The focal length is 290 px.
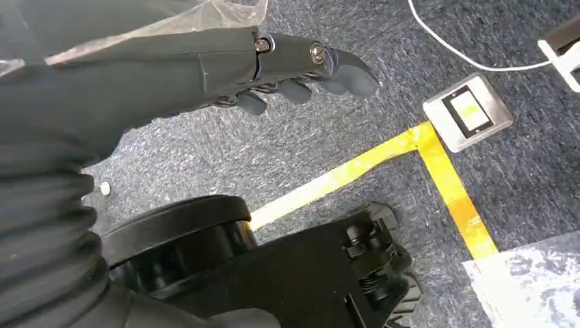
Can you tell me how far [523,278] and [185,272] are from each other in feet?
1.933

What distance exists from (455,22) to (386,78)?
0.525ft

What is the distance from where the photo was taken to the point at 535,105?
50.0 cm

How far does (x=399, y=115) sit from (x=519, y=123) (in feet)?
0.664

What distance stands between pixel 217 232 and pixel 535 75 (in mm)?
600

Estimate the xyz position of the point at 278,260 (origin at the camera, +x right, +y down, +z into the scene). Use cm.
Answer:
(-1.1, 5.9, 18.3)

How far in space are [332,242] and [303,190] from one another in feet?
1.538

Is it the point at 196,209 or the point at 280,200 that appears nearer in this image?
the point at 196,209

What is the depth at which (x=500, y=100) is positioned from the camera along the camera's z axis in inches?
20.52

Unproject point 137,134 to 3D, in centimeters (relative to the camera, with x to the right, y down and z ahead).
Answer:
(-50.6, -10.0, 93.9)

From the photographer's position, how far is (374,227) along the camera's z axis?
26.7 centimetres

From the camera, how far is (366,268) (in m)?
0.224

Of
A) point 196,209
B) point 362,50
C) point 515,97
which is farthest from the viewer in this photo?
point 362,50

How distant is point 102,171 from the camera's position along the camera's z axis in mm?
1011

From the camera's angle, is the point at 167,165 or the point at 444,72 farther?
the point at 167,165

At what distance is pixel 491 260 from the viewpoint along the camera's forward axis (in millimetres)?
524

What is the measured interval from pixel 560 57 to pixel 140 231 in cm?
64.6

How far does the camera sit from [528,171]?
503 millimetres

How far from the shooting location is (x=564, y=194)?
48.1cm

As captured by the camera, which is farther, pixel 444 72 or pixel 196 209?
pixel 444 72

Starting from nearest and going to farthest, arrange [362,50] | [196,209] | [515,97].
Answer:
1. [196,209]
2. [515,97]
3. [362,50]

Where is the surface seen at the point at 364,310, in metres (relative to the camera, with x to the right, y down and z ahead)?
(0.049, 0.103, 0.207)

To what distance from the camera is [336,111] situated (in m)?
0.653
